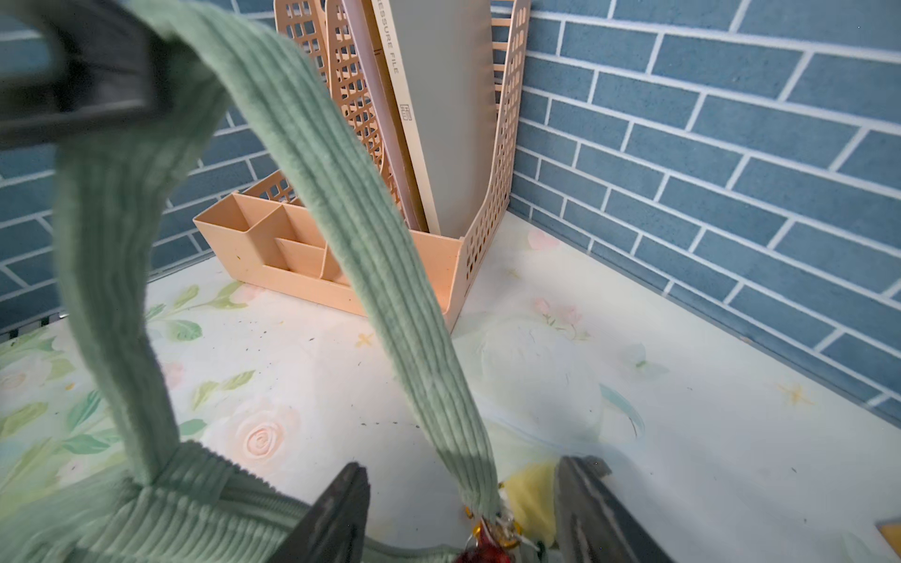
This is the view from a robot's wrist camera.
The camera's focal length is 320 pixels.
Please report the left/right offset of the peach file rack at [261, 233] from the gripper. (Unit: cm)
left by 23.8
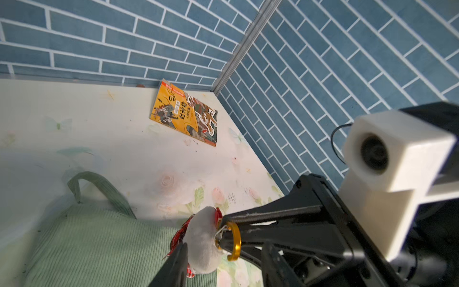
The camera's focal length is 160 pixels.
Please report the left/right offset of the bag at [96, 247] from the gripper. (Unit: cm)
left by 21.0
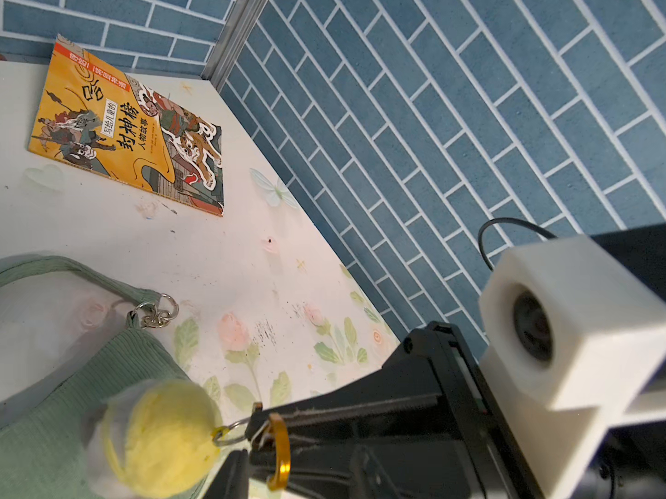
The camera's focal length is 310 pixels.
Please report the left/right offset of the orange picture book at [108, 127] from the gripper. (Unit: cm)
left by 24.2
